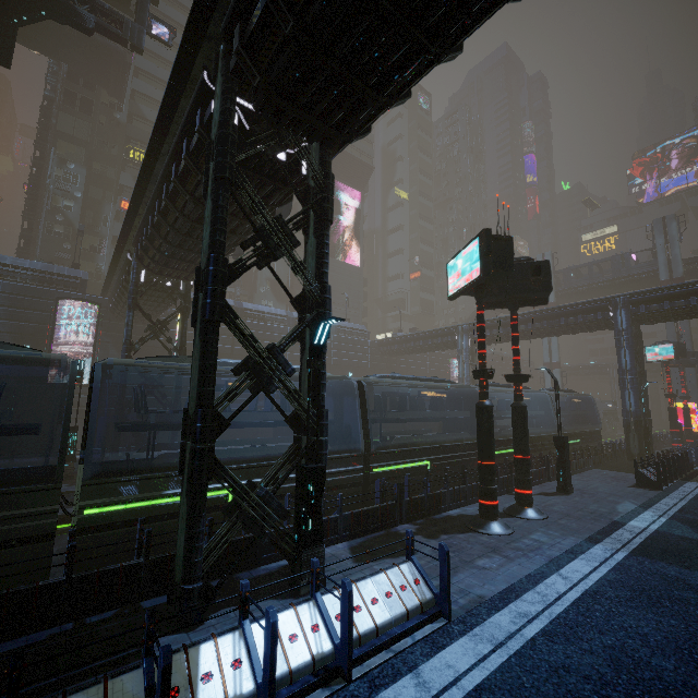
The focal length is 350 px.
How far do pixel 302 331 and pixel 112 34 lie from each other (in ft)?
82.8

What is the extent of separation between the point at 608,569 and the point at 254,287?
5011 cm

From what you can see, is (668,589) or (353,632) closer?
(353,632)

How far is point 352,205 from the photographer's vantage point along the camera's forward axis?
217ft

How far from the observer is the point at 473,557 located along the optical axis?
8.91 meters

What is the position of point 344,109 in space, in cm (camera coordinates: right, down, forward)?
(-11, -518, 755)

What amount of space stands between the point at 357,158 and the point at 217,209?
6057cm

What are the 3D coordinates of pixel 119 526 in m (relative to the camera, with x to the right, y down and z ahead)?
(-5.15, 3.97, 7.82)

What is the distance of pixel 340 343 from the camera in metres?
43.2

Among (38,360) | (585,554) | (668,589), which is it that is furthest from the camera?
(38,360)

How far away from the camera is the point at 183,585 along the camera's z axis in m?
6.04

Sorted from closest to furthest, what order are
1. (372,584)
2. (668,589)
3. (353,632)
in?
1. (353,632)
2. (372,584)
3. (668,589)

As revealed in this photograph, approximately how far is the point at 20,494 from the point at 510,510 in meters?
13.8

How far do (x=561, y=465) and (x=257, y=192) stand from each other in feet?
54.5

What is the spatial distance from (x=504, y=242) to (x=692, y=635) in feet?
32.5

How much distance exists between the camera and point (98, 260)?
3891 centimetres

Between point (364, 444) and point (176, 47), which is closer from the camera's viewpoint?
point (364, 444)

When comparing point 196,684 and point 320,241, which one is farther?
point 320,241

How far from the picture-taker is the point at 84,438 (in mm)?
8477

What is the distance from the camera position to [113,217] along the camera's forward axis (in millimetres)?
40219

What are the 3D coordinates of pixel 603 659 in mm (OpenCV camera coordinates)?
(3953, 4817, 5418)

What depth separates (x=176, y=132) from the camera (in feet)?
35.8

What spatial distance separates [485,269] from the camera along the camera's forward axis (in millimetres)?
11000
